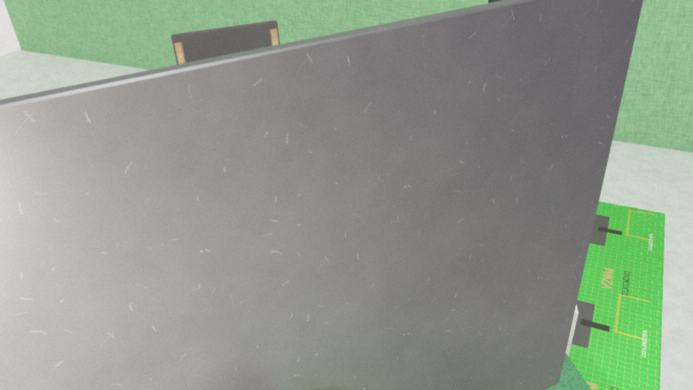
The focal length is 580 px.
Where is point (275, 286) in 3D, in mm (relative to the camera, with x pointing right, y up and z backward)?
(-38, -49, -308)

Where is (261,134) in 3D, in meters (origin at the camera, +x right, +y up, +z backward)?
(-0.039, 0.028, -0.262)

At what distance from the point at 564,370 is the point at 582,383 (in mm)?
23

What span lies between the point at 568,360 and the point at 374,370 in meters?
0.382

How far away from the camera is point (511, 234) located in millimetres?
380

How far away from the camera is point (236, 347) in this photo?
0.316 m

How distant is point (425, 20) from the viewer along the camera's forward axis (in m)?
0.274

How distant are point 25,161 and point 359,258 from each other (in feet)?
0.573

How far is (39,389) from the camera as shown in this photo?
272mm

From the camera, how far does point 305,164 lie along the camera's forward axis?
0.920 feet

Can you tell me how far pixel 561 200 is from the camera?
387 mm

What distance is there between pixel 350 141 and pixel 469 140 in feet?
0.249

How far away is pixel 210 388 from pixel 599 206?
84.3 centimetres

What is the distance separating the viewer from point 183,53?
227.0 cm

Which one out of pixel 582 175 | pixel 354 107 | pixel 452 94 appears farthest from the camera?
pixel 582 175

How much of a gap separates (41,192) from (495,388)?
0.370 meters

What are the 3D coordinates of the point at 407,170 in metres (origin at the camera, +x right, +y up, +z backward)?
(0.033, 0.013, -0.312)

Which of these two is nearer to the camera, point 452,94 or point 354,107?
point 354,107

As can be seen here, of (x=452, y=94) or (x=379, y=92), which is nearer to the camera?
(x=379, y=92)

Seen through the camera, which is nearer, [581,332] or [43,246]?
[43,246]

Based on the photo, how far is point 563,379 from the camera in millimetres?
647

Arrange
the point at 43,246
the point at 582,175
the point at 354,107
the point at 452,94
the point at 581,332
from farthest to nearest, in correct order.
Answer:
the point at 581,332, the point at 582,175, the point at 452,94, the point at 354,107, the point at 43,246

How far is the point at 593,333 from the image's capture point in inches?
29.37
